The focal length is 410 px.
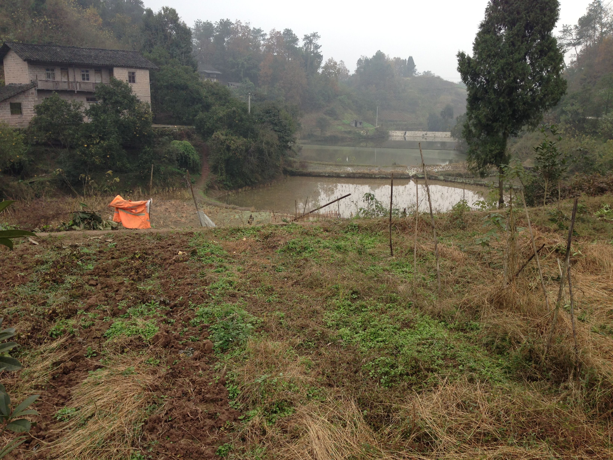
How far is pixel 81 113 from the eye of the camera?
1962cm

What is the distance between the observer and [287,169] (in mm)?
26312

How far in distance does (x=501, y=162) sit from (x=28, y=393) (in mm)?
12264

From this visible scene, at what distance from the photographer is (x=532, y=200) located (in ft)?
36.8

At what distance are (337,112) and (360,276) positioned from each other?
170 ft

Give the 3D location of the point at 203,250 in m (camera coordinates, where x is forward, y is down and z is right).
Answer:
(7.11, 0.36, -1.79)

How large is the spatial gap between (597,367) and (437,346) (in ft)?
4.28

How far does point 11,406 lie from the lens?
2.76 meters

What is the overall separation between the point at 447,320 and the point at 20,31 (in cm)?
3189

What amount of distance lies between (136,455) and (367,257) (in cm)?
473

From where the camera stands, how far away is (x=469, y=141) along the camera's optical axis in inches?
506

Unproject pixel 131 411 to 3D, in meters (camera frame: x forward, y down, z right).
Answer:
(3.26, 1.45, -1.40)

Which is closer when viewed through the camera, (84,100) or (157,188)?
(157,188)

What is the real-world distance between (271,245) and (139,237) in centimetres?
257

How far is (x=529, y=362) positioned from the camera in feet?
12.5

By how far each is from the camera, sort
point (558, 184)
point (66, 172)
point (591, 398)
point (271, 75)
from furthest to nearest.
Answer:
point (271, 75)
point (66, 172)
point (558, 184)
point (591, 398)

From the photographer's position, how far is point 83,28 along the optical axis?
30.7 metres

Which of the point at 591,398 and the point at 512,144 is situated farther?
the point at 512,144

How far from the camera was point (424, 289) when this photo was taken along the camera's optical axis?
216 inches

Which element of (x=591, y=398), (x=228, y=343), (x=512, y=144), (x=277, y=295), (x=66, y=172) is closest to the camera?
(x=591, y=398)

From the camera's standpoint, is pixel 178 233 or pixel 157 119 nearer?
pixel 178 233

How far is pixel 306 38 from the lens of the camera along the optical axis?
56844 millimetres

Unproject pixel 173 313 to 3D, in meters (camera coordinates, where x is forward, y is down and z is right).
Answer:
(4.91, 1.00, -1.60)
